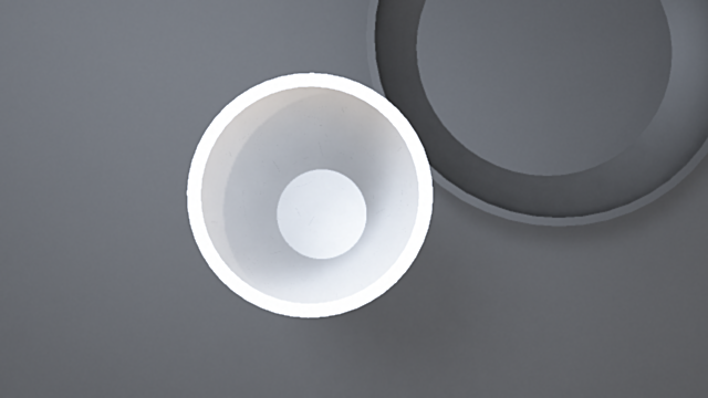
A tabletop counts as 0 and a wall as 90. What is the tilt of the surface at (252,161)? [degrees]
82
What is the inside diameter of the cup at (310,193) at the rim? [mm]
67
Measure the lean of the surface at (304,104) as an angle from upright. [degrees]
5
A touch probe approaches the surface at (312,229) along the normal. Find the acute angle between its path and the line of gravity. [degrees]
0
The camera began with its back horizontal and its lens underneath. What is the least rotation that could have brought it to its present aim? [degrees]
5
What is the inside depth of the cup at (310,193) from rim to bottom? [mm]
104
